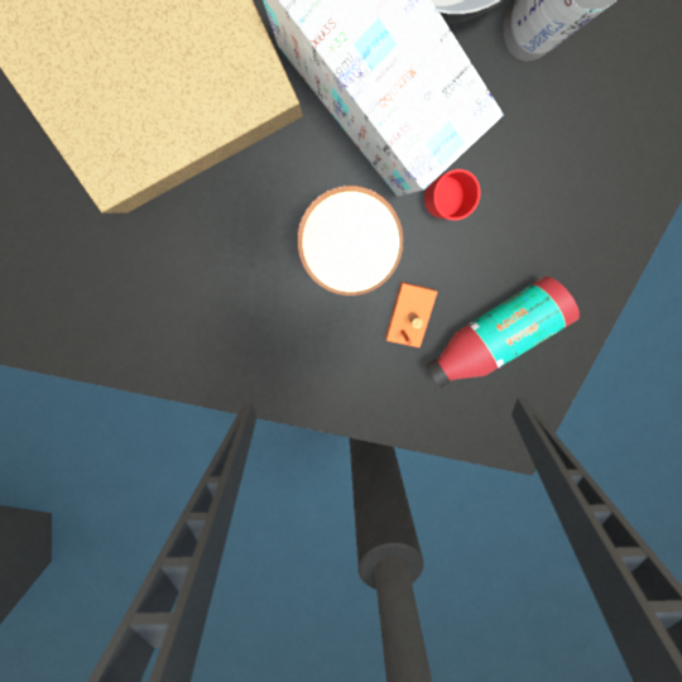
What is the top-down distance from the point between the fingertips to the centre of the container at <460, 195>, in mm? 116 millimeters
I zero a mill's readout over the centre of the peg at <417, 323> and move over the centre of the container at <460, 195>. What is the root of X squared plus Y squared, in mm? 118 millimeters
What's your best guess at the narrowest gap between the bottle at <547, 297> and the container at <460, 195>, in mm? 99 millimeters
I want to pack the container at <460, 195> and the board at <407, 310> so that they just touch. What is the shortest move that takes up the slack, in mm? 68 millimeters
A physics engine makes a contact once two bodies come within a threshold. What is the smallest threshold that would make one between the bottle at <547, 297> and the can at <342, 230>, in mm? 111 millimeters
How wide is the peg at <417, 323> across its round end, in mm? 10 millimeters
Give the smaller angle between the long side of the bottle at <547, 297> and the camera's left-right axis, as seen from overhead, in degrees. 35 deg
